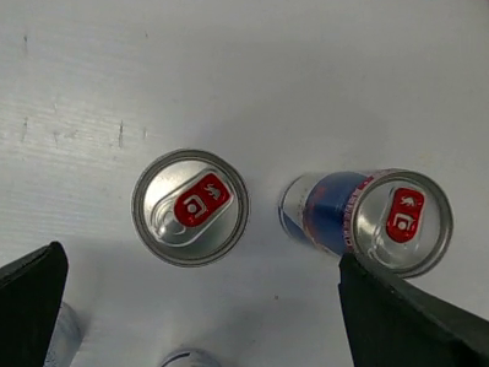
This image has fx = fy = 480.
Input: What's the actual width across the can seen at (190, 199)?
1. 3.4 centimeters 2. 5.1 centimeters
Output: 2.
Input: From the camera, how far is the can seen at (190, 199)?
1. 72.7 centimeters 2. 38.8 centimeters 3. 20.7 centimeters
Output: 3.
